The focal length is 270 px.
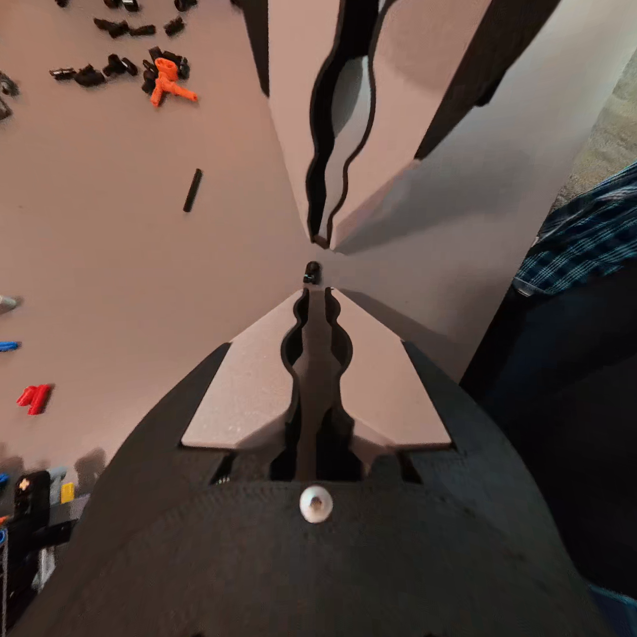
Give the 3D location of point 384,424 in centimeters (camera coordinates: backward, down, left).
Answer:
(-6.8, 2.7, -1.7)

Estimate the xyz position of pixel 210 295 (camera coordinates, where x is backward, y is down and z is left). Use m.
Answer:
(-0.160, -0.014, 0.064)

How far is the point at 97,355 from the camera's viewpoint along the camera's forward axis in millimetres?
151

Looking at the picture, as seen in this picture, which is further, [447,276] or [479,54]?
[447,276]

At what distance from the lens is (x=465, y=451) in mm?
62

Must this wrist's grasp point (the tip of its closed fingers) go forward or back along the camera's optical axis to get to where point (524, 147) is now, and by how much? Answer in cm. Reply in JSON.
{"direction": "forward", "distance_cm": 3.4}

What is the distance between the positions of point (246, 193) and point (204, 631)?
19.1cm

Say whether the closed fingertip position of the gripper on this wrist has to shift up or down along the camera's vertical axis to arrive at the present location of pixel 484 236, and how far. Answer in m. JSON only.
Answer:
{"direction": "up", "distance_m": 0.037}

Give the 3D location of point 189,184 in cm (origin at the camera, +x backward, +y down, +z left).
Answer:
(-17.8, -8.9, 8.6)

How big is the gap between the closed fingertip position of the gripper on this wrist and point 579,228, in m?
0.215

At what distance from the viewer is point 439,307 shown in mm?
159

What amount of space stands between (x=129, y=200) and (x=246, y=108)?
105mm

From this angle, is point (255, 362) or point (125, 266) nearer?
point (255, 362)

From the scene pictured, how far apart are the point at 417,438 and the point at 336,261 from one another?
0.121m

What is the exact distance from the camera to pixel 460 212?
17.4cm

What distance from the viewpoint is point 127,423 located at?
14.3cm

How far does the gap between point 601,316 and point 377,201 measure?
128 mm

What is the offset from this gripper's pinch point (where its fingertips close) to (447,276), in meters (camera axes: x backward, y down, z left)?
(-0.012, -0.010, -0.079)

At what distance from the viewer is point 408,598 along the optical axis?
0.039m

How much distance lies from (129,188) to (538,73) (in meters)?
0.308

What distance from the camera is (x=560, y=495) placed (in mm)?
108

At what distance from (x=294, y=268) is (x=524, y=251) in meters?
0.144

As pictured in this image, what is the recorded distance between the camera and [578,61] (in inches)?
8.05

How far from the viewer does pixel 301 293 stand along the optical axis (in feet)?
0.414

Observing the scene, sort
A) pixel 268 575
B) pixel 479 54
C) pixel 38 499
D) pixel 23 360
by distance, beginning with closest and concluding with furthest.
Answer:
1. pixel 268 575
2. pixel 479 54
3. pixel 38 499
4. pixel 23 360

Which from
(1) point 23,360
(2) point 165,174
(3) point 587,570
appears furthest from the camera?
(2) point 165,174

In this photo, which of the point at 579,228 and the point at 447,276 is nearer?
the point at 447,276
